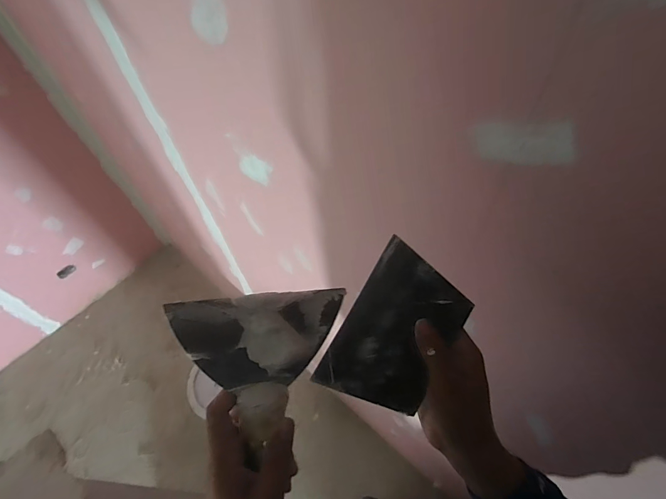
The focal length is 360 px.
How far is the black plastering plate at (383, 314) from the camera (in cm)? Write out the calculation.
Edge pixels: (407, 243), (325, 387)
Actual size ≈ 15.0 cm
Apparent size = √((407 − 325)² + (387 − 243)²) = 166 px
Depth = focal length × actual size ÷ apparent size = 360 × 15.0 ÷ 166 = 32.5 cm
